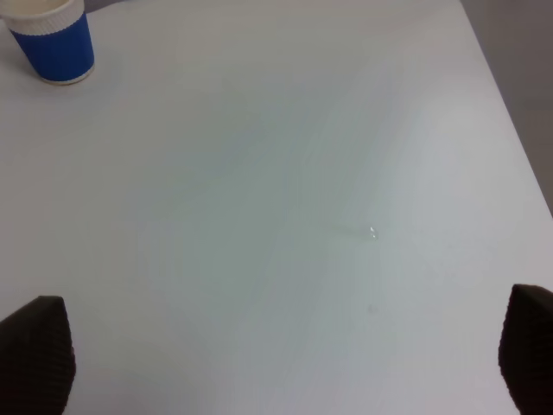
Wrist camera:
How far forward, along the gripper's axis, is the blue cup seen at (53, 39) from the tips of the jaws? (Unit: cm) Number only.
39.2
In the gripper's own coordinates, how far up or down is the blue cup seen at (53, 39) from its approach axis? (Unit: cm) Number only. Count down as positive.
-3.6
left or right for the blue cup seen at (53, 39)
left
